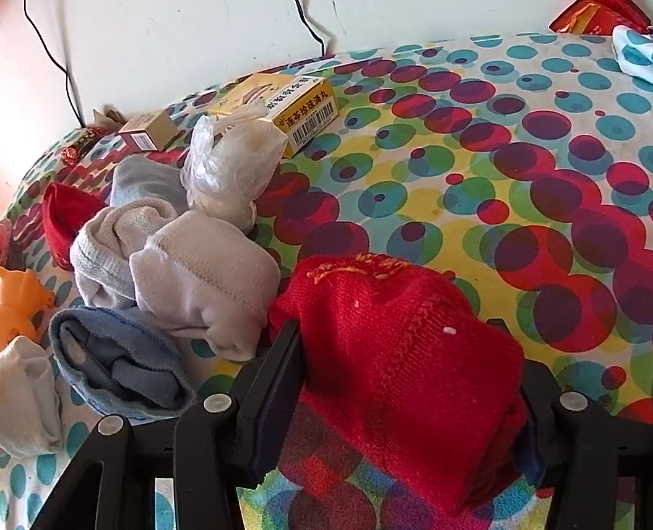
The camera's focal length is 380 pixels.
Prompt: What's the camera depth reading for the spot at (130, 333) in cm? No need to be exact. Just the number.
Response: 14

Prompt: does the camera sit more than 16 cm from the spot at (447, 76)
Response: yes

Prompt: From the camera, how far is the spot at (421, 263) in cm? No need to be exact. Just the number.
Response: 15

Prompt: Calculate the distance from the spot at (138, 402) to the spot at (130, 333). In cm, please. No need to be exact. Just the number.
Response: 3

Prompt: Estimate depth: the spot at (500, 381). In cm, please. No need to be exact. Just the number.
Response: 7

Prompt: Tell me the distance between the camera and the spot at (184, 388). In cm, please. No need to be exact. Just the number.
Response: 14

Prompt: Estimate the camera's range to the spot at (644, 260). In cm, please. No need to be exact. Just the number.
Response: 11

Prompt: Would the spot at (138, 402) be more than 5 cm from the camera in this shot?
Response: yes

